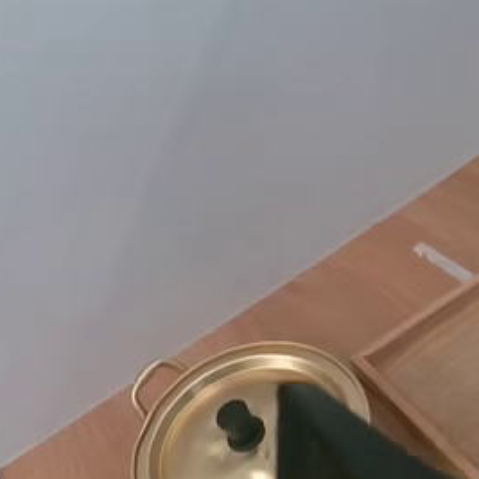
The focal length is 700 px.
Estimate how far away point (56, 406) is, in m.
0.659
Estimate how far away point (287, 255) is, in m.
0.678
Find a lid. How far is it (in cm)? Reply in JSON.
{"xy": [207, 445], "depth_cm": 47.9}
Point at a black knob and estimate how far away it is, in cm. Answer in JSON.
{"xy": [243, 427], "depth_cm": 45.4}
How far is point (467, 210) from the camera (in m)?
0.654
